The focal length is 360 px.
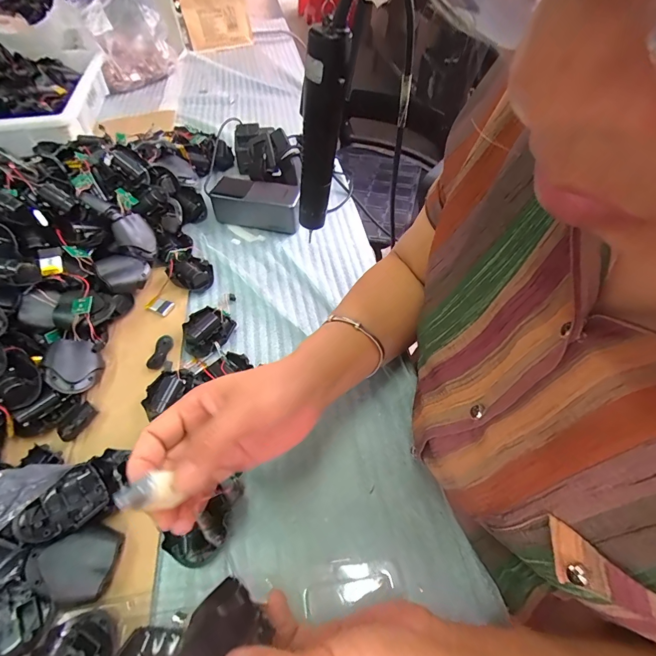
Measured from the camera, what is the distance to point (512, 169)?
216mm

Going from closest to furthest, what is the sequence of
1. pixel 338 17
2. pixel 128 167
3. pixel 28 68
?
pixel 338 17
pixel 128 167
pixel 28 68

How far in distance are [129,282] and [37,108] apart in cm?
51.6

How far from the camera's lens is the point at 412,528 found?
306 millimetres

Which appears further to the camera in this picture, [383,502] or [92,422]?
[92,422]

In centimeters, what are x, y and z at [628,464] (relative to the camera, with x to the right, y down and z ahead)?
(13.6, 6.2, 16.1)

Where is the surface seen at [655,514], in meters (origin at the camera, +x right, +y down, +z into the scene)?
(0.145, 0.083, 0.158)

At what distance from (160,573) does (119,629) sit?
40 mm

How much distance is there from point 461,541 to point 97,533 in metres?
0.30

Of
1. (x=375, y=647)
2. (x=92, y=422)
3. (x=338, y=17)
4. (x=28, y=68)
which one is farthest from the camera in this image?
(x=28, y=68)

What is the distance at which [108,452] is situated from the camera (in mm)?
325

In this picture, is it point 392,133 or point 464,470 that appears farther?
point 392,133

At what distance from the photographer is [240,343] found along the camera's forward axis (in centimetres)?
41.9

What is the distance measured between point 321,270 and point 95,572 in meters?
0.38

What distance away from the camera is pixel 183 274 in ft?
1.51

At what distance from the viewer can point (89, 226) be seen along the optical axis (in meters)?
0.45

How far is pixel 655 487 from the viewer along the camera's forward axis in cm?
15.5

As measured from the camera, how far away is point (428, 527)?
30.7 cm

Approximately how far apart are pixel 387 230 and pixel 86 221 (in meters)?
0.76

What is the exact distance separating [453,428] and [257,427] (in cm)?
13.5

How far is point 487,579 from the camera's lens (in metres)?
0.28

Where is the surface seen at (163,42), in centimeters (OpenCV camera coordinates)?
(-38.1, -66.0, 82.4)

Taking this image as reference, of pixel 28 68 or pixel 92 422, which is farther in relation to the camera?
pixel 28 68
